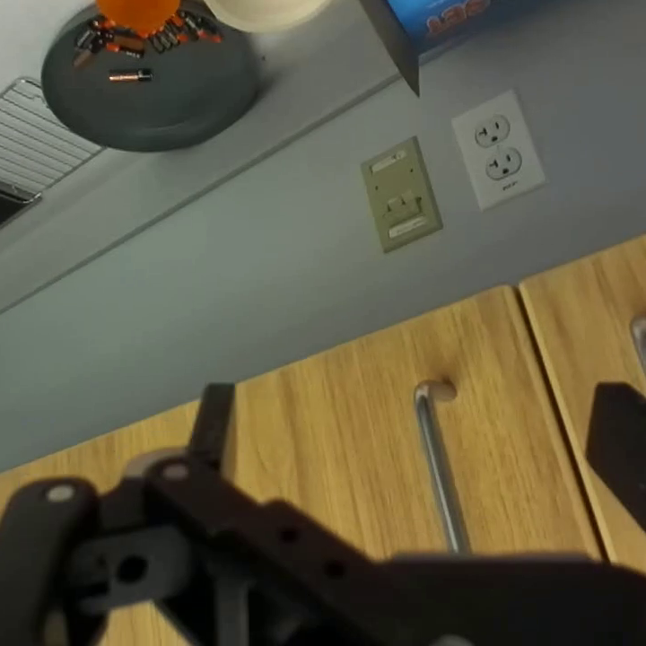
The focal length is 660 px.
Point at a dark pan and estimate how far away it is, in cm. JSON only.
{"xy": [152, 90], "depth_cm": 82.1}
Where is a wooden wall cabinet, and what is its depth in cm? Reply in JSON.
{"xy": [350, 449], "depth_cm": 29.2}
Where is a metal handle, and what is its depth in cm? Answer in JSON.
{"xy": [441, 467], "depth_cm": 25.9}
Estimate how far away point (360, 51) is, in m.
0.788
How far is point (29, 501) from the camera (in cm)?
10.6
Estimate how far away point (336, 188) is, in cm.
77.6
